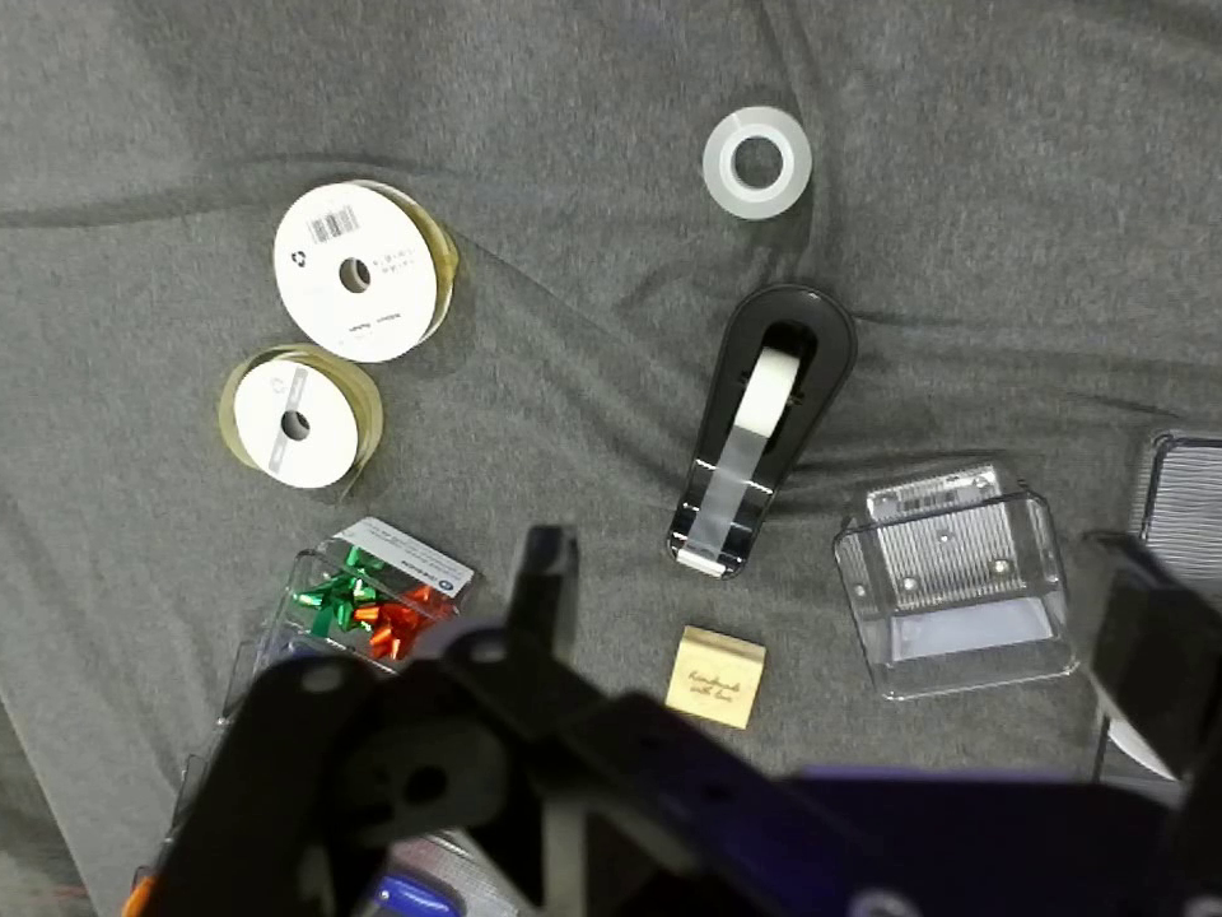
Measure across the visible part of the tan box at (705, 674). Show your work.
Real size: about 5.4 cm
Endpoints: (673, 666), (758, 689)
Apparent size = sqrt((758 - 673)^2 + (689 - 666)^2) = 88 px
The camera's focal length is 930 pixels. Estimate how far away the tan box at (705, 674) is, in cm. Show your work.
Depth = focal length * real size / apparent size = 930 * 5.4 / 88 = 57.1 cm
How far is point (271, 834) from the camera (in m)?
0.084
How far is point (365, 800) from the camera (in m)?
0.109
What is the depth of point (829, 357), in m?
0.453
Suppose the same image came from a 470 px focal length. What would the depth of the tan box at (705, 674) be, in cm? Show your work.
Depth = focal length * real size / apparent size = 470 * 5.4 / 88 = 28.8 cm
